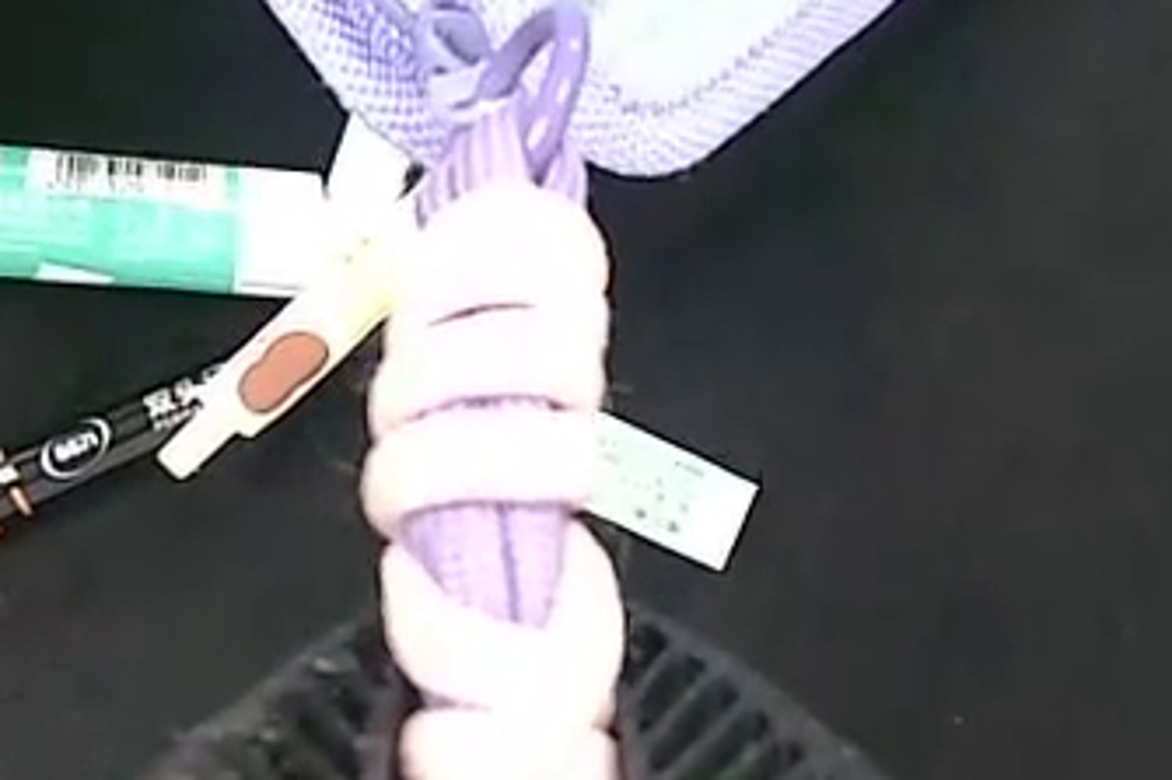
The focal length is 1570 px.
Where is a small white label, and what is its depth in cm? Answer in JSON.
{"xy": [666, 494], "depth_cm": 26.6}
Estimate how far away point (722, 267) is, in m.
0.271
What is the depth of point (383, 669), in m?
0.117
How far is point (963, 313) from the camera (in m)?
0.282
